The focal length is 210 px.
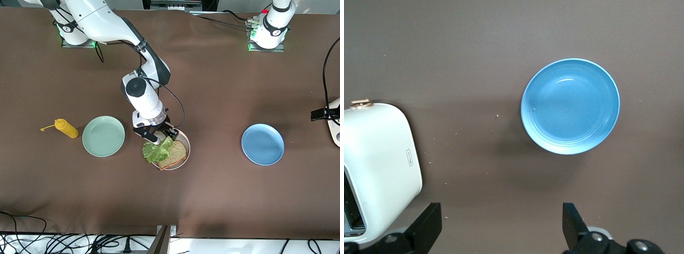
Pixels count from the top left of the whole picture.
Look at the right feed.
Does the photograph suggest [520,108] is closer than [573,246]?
No

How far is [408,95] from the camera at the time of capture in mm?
439

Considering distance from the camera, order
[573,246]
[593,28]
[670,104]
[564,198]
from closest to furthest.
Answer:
[573,246] → [593,28] → [670,104] → [564,198]

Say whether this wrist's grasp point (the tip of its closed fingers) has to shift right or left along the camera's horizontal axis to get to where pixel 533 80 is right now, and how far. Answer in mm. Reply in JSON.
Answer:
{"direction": "right", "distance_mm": 46}

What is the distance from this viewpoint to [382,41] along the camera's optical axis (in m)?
0.409

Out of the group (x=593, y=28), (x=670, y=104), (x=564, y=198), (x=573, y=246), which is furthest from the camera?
(x=564, y=198)

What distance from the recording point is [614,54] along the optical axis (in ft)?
1.337

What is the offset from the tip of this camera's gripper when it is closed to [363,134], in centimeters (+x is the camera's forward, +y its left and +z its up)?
(15.9, 23.1, 5.4)

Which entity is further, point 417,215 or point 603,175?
point 417,215

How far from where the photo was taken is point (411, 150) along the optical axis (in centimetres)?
44.3

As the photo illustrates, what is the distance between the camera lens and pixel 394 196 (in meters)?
0.377

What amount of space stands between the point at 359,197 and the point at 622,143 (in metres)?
0.513

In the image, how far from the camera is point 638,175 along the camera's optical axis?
1.591 ft

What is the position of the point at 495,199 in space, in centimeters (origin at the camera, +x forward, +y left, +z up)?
(51.2, 5.1, -17.5)

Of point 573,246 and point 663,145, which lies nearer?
point 573,246

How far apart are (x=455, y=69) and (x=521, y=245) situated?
18.82 inches

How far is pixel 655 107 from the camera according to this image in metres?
0.436

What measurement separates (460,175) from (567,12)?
0.418m

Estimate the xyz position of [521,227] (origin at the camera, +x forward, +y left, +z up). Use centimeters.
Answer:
(53.6, -1.5, -25.9)

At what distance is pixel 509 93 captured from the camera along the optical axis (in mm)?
434

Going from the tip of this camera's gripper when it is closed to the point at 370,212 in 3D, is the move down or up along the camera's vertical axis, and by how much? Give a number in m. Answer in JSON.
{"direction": "down", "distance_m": 0.075}

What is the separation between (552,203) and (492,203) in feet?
0.484

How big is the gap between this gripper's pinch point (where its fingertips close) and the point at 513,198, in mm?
362

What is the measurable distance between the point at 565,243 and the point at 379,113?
54.2 cm

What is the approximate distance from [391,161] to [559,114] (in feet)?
1.120

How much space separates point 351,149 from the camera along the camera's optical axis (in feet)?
0.996

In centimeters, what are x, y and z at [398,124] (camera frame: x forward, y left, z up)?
(40.8, 23.5, 1.0)
